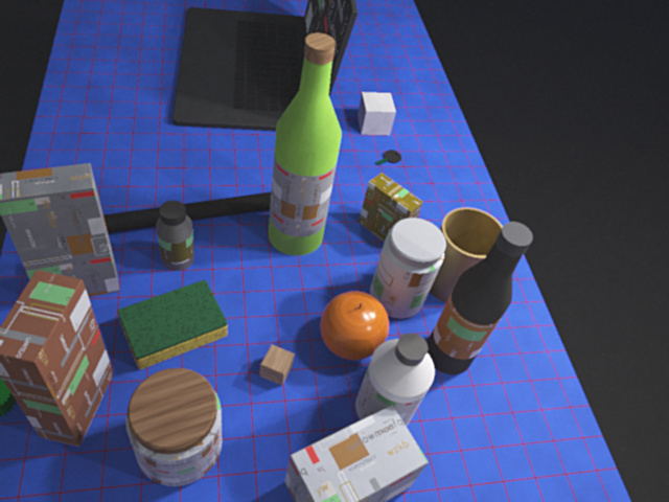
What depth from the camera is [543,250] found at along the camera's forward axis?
2013 mm

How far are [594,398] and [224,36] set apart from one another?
1.375 metres

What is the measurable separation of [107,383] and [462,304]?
39.5cm

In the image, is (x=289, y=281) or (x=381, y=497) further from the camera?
(x=289, y=281)

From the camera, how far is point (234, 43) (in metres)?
1.077

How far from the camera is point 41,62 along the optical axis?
2282 millimetres

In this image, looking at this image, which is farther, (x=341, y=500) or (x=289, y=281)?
(x=289, y=281)

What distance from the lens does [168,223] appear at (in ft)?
2.297

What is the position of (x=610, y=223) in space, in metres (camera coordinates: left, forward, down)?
(-1.001, 2.144, -0.100)

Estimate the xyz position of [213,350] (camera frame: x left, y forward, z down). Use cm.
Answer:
(14.2, 69.8, 11.8)

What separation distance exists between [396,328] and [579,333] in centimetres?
126.8

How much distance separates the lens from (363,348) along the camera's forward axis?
0.669m

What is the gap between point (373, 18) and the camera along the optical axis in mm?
1221

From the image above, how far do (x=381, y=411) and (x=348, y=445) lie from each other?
0.161 feet

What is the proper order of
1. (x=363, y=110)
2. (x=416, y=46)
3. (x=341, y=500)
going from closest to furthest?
(x=341, y=500), (x=363, y=110), (x=416, y=46)

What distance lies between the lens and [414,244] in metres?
0.681

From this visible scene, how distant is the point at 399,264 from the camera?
68.2cm

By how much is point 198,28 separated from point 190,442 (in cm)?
81.6

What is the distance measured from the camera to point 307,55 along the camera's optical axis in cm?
59.7

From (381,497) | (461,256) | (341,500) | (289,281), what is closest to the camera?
(341,500)

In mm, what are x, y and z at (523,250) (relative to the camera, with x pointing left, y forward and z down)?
(-178, 559, 0)

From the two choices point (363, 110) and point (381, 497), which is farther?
point (363, 110)

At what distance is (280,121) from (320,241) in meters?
0.198
